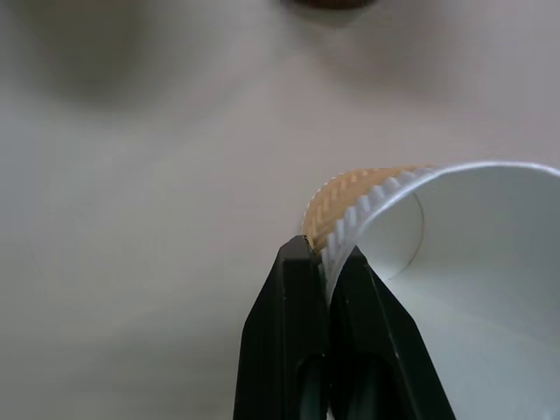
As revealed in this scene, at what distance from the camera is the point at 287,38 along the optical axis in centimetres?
16.6

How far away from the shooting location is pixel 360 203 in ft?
0.236

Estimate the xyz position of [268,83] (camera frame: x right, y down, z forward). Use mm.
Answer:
(-4, -61, 166)

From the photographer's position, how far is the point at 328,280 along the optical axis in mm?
67

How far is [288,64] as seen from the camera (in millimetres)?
168

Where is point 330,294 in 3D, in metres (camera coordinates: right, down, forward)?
(0.010, 0.016, 0.066)

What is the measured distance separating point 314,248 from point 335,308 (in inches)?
0.65

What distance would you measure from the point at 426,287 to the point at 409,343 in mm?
82

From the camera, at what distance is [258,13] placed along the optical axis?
0.523 ft

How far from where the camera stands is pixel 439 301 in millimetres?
126

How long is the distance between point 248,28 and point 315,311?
143 millimetres

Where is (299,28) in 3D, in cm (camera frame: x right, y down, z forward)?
(1.2, -8.8, 16.7)

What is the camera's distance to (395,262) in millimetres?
141

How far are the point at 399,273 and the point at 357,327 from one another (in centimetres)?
9.2

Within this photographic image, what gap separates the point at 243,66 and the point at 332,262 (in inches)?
4.85

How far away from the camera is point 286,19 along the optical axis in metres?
0.164

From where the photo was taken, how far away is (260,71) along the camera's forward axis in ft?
0.537
